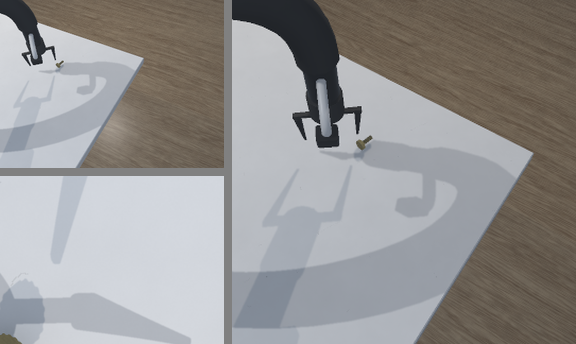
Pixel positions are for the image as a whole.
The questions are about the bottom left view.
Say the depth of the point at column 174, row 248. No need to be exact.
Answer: In this image, the depth of the point at column 174, row 248 is roughly 14 centimetres.
